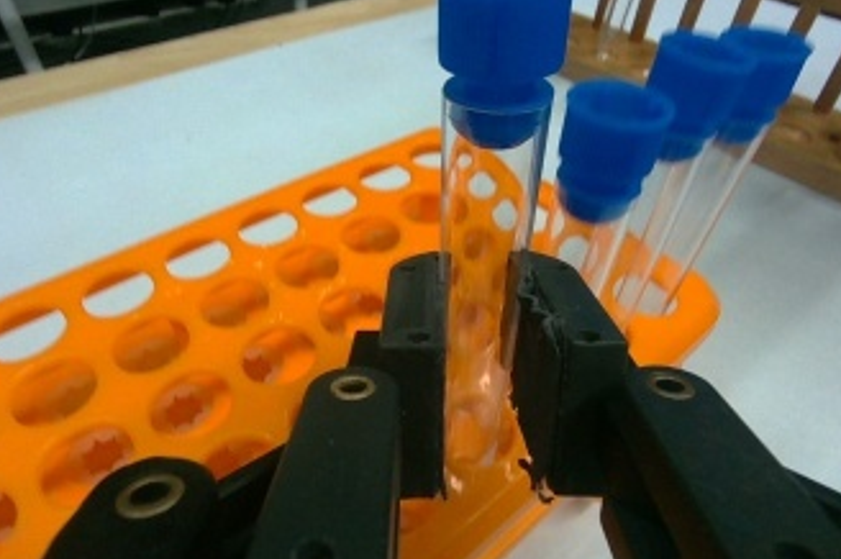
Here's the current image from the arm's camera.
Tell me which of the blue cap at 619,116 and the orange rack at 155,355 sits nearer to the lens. The blue cap
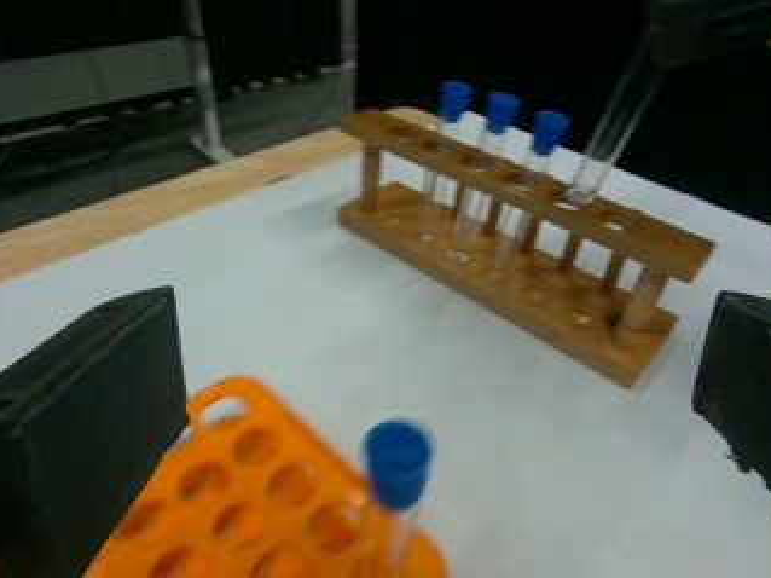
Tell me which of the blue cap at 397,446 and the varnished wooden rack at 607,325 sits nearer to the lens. The blue cap
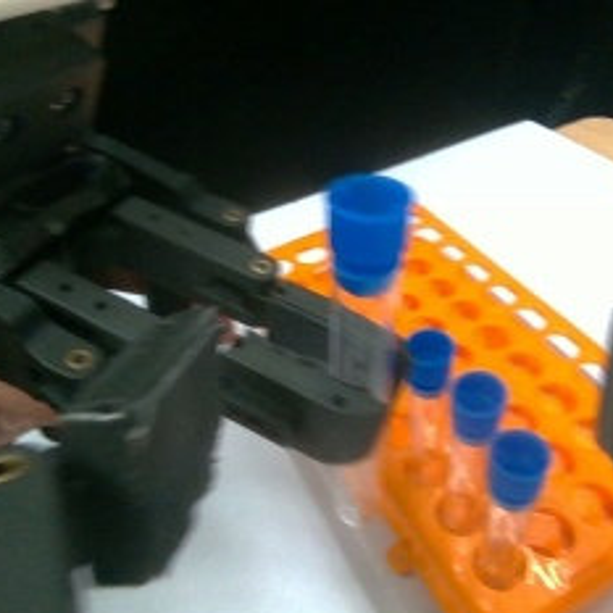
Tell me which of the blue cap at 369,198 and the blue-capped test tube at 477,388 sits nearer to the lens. The blue cap
